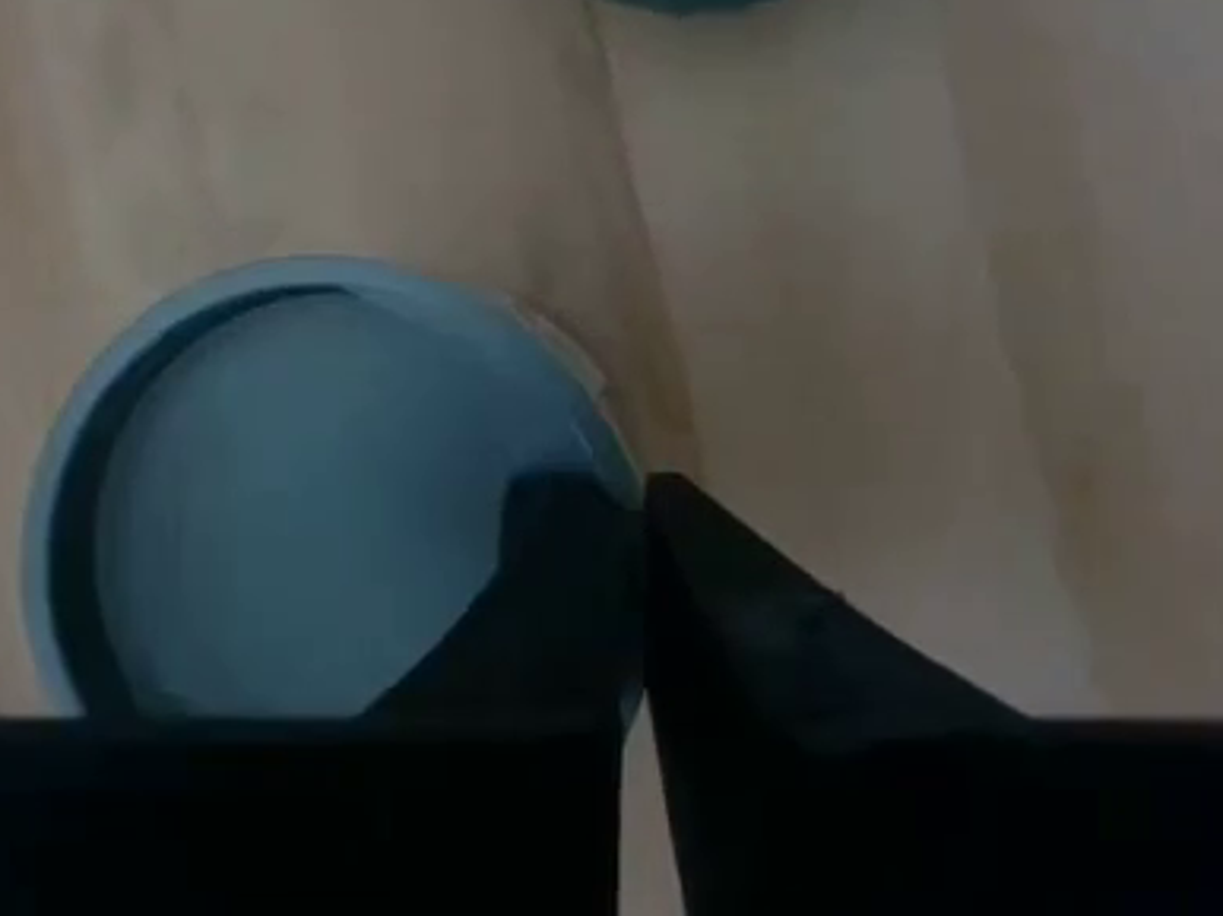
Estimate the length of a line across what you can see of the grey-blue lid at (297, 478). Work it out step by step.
Physical span ≈ 6.2 cm
Opposite edges: (52, 675), (509, 308)
Span in pixels = √((509 - 52)² + (675 - 308)²) = 586 px
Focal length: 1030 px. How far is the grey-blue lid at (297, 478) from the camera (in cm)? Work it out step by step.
Depth = focal length · physical span / span in pixels = 1030 · 6.2 / 586 = 10.9 cm
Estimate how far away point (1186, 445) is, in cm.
14.3
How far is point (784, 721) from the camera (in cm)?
6.0
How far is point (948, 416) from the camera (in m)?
0.15
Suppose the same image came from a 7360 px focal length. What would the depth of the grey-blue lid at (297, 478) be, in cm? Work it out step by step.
Depth = focal length · physical span / span in pixels = 7360 · 6.2 / 586 = 77.9 cm
